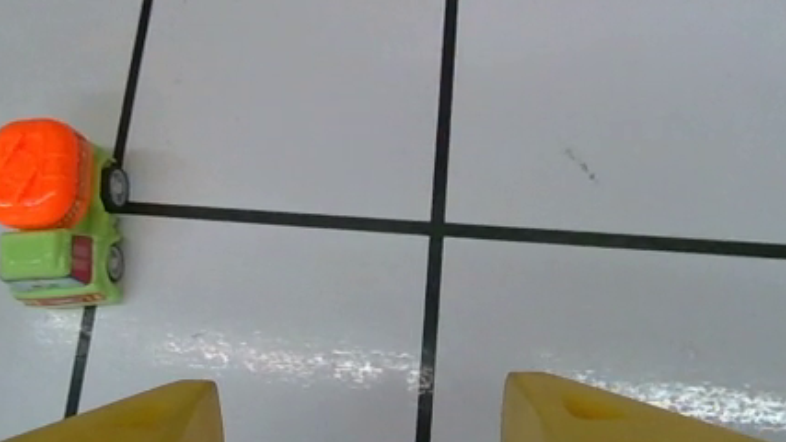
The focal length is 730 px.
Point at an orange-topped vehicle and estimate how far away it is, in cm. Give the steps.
Position in the image: (56, 186)
Edge pixels: (56, 120), (56, 306)
Apparent size = 306 - 120 = 186 px
Actual size ~ 5.3 cm
Distance = focal length * actual size / apparent size = 730 * 5.3 / 186 = 20.8 cm
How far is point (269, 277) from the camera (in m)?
0.207
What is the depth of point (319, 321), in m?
0.201
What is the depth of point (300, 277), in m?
0.206
